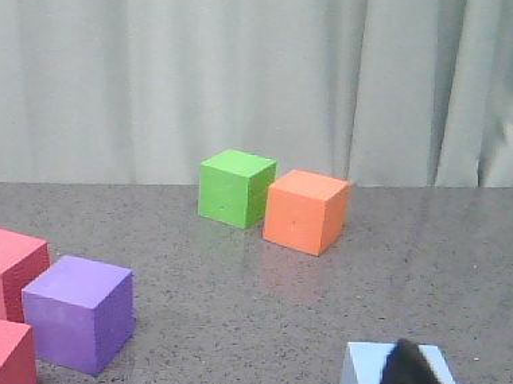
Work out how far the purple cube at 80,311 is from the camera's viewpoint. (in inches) 18.0
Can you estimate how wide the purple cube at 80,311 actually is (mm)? 91
